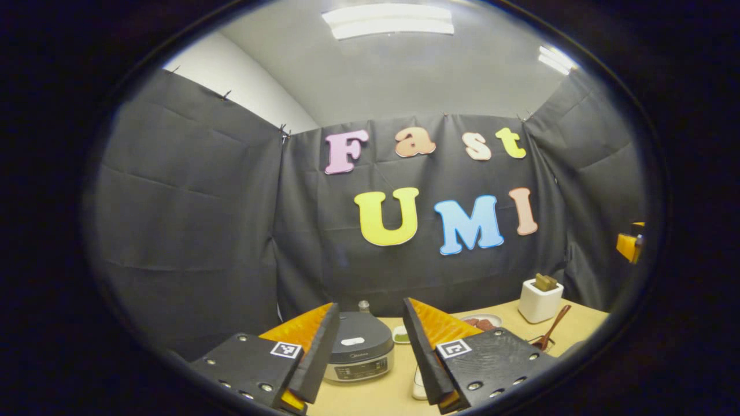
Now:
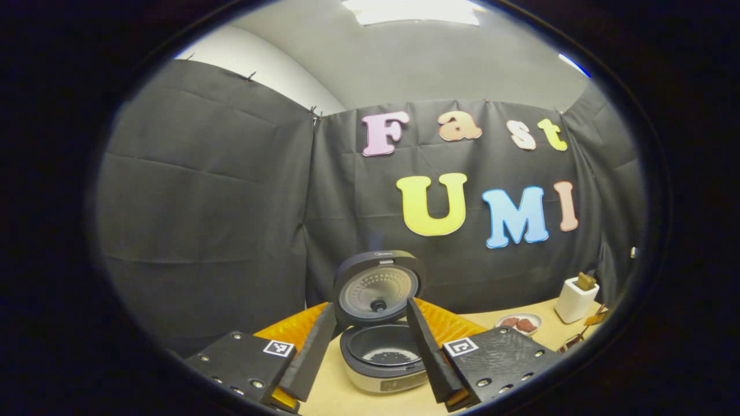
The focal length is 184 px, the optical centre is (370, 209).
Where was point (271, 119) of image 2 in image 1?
[243, 139]
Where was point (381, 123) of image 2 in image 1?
[343, 142]
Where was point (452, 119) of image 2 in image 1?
[408, 135]
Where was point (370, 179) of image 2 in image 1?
[331, 195]
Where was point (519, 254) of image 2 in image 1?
[474, 259]
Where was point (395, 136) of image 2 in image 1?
[355, 155]
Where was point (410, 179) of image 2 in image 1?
[366, 195]
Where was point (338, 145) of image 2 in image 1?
[303, 163]
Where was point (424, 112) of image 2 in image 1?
[383, 130]
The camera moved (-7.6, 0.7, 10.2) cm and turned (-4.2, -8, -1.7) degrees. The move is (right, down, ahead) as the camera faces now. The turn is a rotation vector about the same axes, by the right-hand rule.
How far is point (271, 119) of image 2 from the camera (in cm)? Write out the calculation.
Match in image 1: (243, 139)
Lens distortion: too large to triangulate
Depth by eye ≈ 85.1 cm
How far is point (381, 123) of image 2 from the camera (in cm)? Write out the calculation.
Match in image 1: (343, 142)
Lens distortion: too large to triangulate
Depth by eye ≈ 103.2 cm
